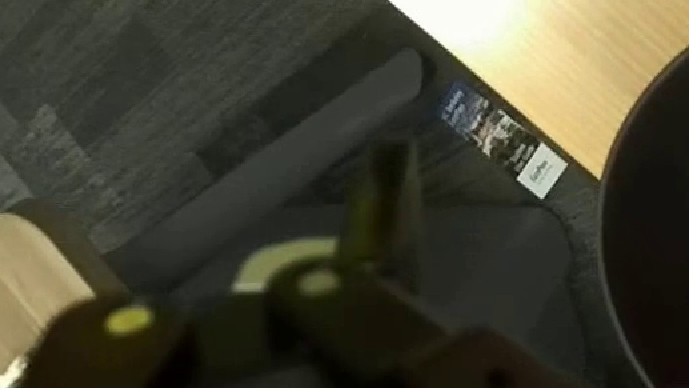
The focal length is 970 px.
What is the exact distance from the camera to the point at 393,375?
0.096m

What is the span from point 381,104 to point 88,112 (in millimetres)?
857

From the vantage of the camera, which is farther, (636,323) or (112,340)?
(636,323)

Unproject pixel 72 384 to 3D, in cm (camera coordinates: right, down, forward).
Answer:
(-2.6, 1.9, 10.5)

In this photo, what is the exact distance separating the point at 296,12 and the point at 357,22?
117 millimetres

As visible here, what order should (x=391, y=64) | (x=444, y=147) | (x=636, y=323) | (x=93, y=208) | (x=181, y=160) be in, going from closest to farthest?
(x=636, y=323), (x=391, y=64), (x=444, y=147), (x=181, y=160), (x=93, y=208)

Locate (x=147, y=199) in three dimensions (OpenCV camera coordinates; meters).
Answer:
(-0.378, 0.007, 2.050)

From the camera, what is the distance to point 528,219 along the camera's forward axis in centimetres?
143.9

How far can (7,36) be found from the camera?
6.673 ft

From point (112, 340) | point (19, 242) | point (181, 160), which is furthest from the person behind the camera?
point (181, 160)

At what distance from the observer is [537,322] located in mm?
1377

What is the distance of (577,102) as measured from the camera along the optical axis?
326 millimetres

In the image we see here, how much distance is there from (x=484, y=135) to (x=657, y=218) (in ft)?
3.913

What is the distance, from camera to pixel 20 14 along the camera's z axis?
1.977 metres

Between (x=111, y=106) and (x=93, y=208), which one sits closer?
(x=111, y=106)

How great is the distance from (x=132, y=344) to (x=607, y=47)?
0.235 m

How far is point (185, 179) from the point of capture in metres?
1.947

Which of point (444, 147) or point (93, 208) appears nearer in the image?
point (444, 147)

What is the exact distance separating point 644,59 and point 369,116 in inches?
40.23

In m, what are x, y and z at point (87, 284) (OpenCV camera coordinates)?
(-0.219, 0.078, 0.925)

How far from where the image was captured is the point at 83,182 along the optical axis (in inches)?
84.43

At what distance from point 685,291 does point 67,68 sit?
1.817 metres

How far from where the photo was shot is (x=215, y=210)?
1122 mm
